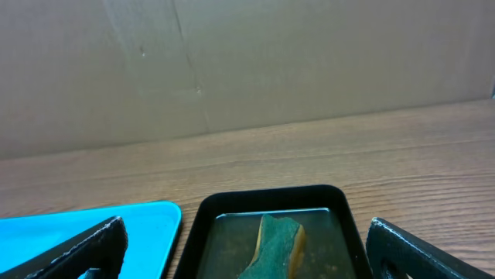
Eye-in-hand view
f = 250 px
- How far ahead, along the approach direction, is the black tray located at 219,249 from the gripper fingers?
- 15.5 cm.
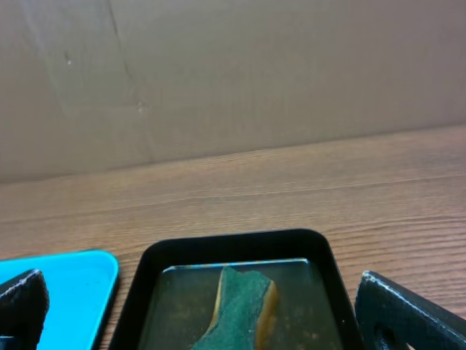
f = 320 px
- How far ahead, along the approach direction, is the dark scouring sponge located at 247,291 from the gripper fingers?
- 14.1 cm.
